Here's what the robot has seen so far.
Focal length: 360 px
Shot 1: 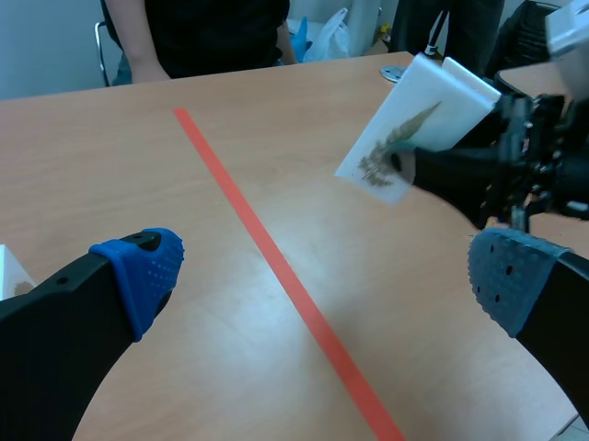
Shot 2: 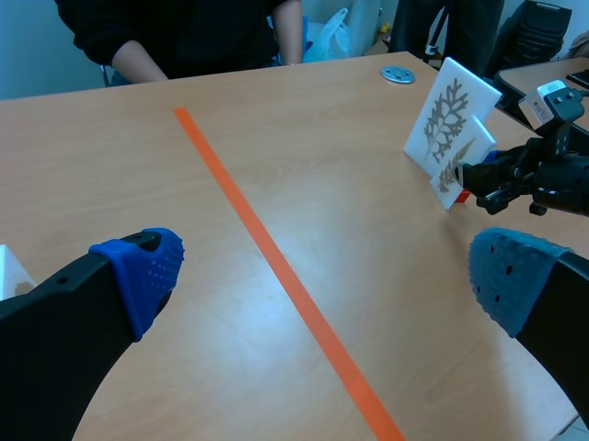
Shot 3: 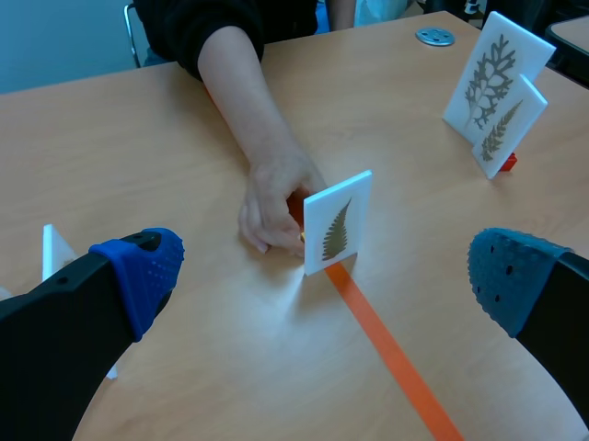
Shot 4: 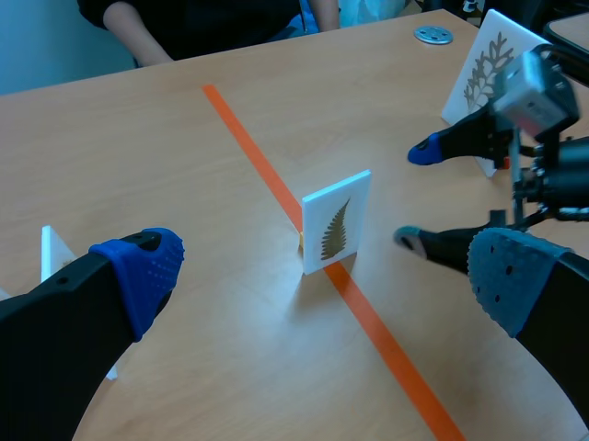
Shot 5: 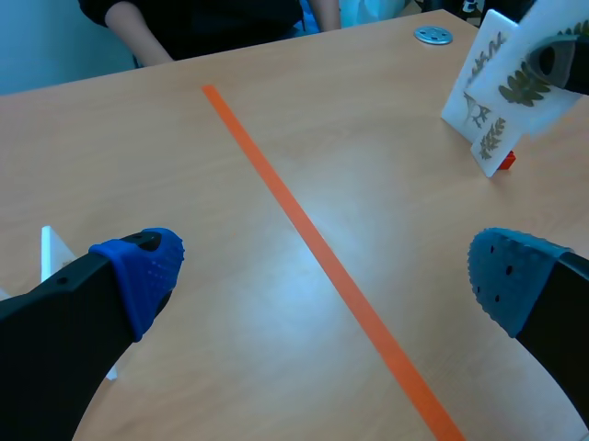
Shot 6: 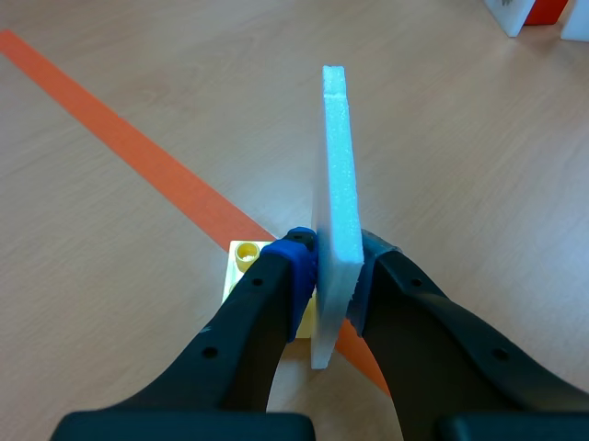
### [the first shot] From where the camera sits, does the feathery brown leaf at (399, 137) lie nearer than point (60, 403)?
No.

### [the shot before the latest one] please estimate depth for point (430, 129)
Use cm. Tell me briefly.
The distance from the camera to point (430, 129) is 50.8 centimetres.

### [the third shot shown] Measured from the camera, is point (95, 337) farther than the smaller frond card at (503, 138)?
No.

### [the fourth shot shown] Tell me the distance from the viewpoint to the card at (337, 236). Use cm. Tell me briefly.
From where the picture was taken, the card at (337, 236) is about 33.6 centimetres away.

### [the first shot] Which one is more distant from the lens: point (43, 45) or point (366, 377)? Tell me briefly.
Measured from the camera, the farther of point (43, 45) and point (366, 377) is point (43, 45).

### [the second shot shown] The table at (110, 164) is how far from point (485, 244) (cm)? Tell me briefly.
Measured point to point, point (485, 244) and the table at (110, 164) are 46.3 centimetres apart.

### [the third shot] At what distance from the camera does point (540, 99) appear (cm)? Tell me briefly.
Point (540, 99) appears at a camera distance of 37.5 centimetres.

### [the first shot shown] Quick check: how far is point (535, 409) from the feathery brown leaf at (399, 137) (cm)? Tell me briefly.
The straight-line distance between point (535, 409) and the feathery brown leaf at (399, 137) is 27.7 centimetres.

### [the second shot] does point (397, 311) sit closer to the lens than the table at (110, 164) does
Yes.

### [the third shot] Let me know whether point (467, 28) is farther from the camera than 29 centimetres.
Yes.

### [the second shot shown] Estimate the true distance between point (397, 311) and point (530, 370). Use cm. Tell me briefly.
From point (397, 311) to point (530, 370) it is 13.6 centimetres.

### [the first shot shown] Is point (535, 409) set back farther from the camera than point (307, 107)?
No.

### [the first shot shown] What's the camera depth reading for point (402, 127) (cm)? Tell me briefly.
Along the camera's viewing axis, point (402, 127) is 24.0 centimetres out.

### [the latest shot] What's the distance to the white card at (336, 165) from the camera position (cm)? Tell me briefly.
The range from the camera to the white card at (336, 165) is 8.9 centimetres.

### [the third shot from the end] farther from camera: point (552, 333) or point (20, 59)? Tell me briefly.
Comparing point (552, 333) with point (20, 59), the object at greater depth is point (20, 59).

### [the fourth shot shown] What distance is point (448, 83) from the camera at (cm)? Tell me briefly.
Along the camera's viewing axis, point (448, 83) is 58.5 centimetres out.

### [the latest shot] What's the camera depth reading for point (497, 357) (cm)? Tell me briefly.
Measured from the camera, point (497, 357) is 6.5 centimetres away.

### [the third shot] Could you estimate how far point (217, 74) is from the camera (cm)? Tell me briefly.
Point (217, 74) is at a depth of 43.6 centimetres.

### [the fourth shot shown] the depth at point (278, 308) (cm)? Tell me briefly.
The estimated depth of point (278, 308) from the camera is 33.4 centimetres.

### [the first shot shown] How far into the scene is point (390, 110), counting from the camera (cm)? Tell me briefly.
The distance between the lens and point (390, 110) is 23.5 centimetres.

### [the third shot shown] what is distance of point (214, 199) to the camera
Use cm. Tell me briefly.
The z-distance from the camera to point (214, 199) is 41.0 centimetres.

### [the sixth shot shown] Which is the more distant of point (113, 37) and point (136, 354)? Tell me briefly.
Of point (113, 37) and point (136, 354), the one sitting further away is point (113, 37).

